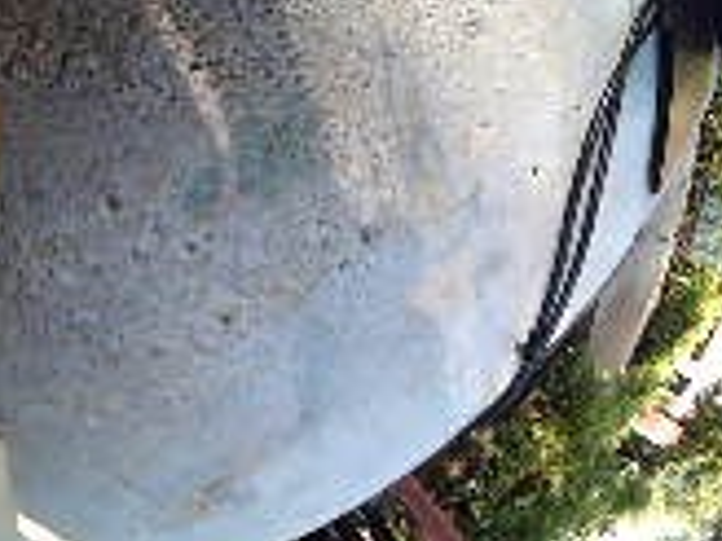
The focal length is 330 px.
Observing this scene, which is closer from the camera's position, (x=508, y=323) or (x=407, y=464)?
(x=508, y=323)

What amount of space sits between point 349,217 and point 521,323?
5.59 inches

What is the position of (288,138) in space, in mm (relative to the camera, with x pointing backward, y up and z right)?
(-69, 29, -17)

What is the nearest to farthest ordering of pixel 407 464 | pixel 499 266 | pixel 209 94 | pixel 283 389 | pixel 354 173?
pixel 209 94
pixel 354 173
pixel 283 389
pixel 499 266
pixel 407 464

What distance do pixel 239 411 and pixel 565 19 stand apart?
18.8cm

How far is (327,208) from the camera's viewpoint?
0.274 feet

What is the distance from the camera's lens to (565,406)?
1.683 meters

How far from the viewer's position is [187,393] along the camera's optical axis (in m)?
0.091

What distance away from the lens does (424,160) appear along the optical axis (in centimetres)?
9.1

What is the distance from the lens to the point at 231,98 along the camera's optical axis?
5.9cm

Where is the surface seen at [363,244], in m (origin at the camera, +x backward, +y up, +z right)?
(-0.095, 0.007, 0.001)

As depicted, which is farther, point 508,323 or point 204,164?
point 508,323

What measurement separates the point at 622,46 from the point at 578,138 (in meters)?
0.070

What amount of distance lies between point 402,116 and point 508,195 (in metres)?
0.062

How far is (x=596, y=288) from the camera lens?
0.260 meters

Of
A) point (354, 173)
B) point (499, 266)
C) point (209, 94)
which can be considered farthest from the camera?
point (499, 266)

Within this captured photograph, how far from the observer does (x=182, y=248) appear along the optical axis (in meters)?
0.070

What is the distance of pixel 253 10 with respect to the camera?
0.167ft

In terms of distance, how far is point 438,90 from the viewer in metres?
0.081

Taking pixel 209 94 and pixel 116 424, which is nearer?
pixel 209 94

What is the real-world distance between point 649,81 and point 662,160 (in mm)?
83

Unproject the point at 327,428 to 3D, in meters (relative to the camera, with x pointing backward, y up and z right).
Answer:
(-0.136, -0.066, -0.013)

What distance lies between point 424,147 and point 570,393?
2161mm
